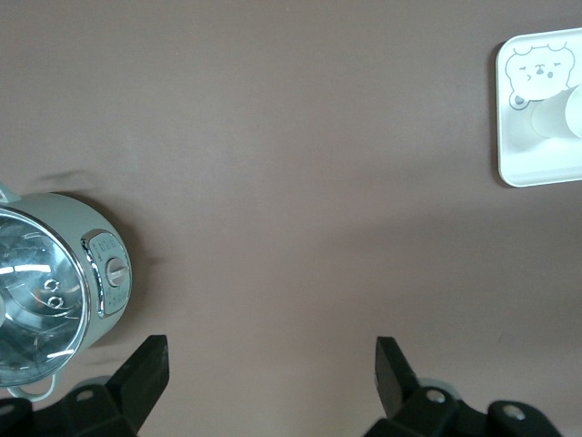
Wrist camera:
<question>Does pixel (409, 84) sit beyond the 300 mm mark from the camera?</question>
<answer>Yes</answer>
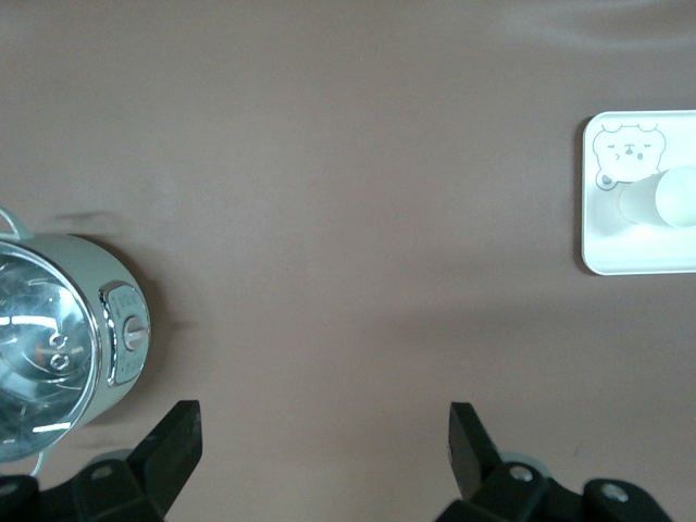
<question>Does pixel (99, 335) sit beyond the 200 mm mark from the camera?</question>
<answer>Yes</answer>
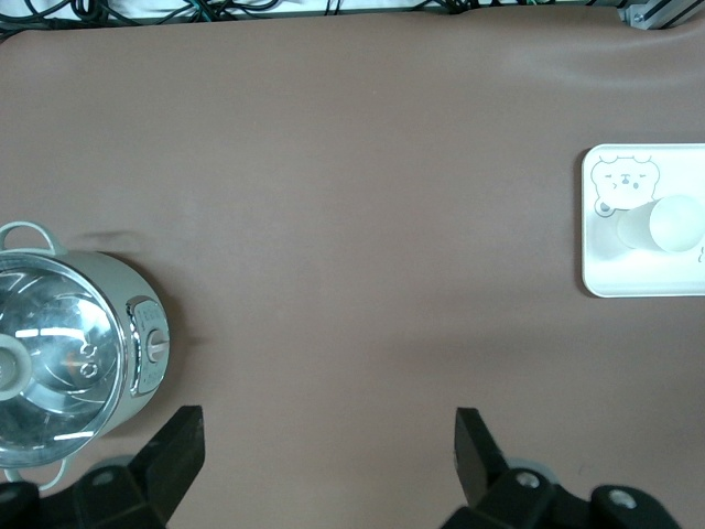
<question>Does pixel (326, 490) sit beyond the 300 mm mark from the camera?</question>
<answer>Yes</answer>
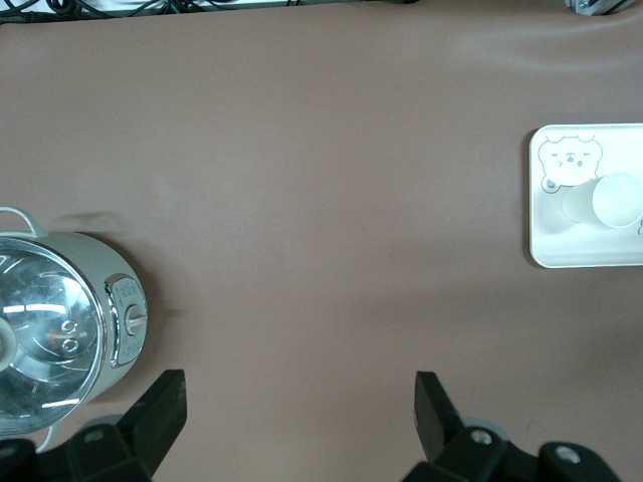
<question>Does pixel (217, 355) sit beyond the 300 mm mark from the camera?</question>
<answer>Yes</answer>
